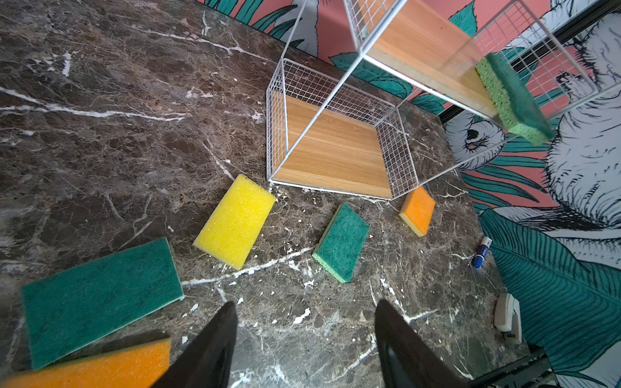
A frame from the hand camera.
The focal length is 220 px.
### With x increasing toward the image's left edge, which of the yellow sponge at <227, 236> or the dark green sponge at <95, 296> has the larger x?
The dark green sponge.

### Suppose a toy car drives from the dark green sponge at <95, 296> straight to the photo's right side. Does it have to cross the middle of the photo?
Yes.

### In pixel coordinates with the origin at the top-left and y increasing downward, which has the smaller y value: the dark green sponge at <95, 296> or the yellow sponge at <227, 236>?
The yellow sponge.

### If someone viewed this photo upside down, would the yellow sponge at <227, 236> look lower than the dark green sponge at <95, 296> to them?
Yes.

